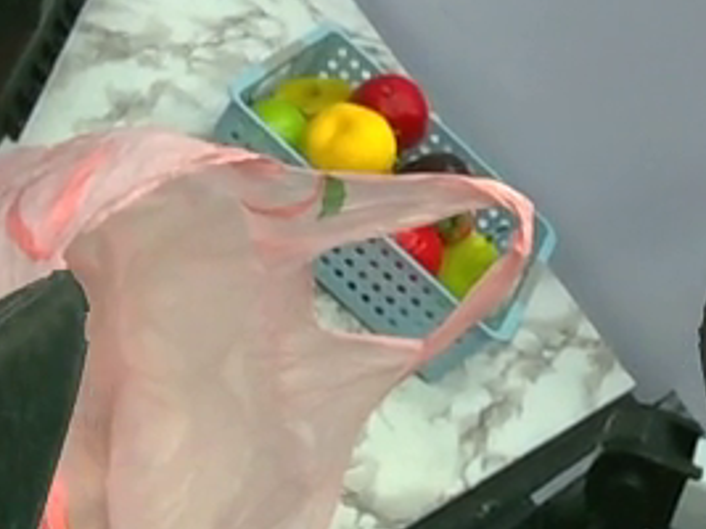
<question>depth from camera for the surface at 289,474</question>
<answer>55.0 cm</answer>
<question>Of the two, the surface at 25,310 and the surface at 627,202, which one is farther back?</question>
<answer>The surface at 627,202</answer>
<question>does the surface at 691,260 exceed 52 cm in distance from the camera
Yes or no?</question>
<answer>Yes</answer>
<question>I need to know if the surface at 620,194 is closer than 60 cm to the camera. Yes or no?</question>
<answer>No</answer>
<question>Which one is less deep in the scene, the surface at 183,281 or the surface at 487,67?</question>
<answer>The surface at 183,281</answer>
